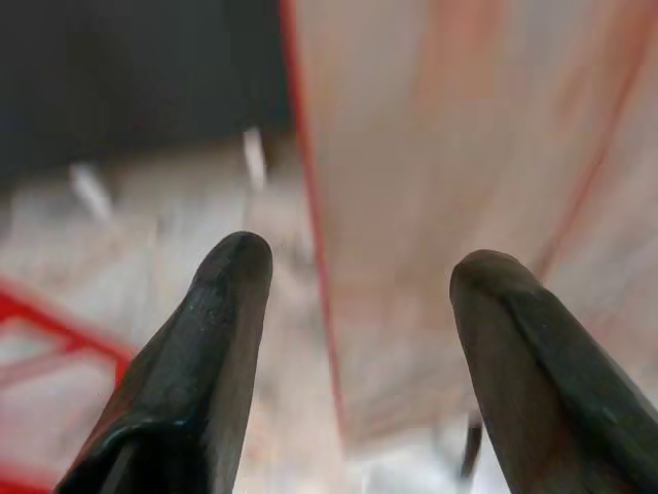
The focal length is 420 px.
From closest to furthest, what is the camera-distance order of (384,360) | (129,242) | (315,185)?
(315,185), (384,360), (129,242)

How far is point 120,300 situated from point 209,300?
949 mm

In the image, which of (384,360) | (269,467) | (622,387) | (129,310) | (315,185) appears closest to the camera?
(622,387)

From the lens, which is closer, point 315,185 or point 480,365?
point 480,365

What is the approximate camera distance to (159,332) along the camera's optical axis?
0.063m

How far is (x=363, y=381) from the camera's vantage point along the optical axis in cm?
29.9

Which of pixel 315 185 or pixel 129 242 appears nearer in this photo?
pixel 315 185

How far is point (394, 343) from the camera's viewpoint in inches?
10.45

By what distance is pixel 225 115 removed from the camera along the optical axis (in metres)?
0.812

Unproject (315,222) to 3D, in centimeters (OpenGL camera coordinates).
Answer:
(-0.7, 1.0, -16.0)

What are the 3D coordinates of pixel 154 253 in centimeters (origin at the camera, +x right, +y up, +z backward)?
(-41.9, -1.2, -97.0)

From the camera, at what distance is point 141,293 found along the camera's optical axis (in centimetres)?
90.8

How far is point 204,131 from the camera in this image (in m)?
0.824

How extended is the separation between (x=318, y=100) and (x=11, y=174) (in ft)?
3.088

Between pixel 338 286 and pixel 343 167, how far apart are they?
2.83 inches

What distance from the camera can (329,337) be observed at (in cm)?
23.8

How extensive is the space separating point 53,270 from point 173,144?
0.431 meters

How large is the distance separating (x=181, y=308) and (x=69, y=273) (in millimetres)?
1057

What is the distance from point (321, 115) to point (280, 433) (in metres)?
0.722

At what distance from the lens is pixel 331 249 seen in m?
0.174

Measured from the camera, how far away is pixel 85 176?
3.000ft

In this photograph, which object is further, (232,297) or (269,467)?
(269,467)

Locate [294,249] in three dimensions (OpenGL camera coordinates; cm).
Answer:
(-9.1, -0.3, -96.0)
